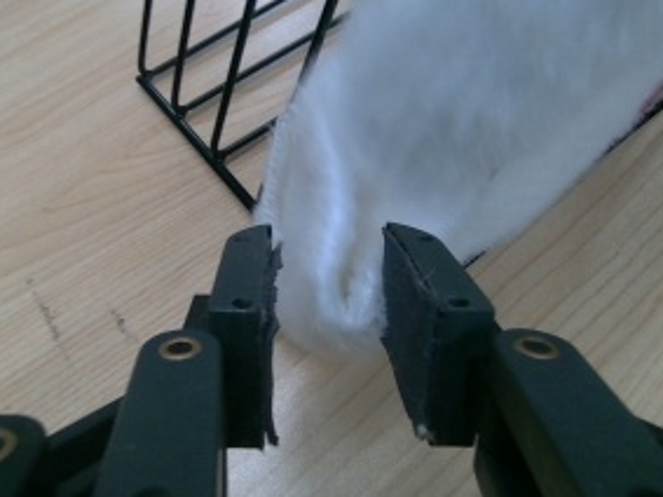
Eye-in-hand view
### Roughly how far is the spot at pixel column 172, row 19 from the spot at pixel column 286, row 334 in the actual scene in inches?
7.0 inches

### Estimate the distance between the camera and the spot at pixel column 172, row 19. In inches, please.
9.7 inches

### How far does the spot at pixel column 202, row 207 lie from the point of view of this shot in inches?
7.7 inches

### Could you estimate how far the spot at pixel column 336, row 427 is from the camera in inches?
6.3 inches

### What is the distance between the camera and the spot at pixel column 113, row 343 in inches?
6.7 inches

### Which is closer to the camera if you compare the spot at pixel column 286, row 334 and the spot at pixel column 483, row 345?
The spot at pixel column 483, row 345

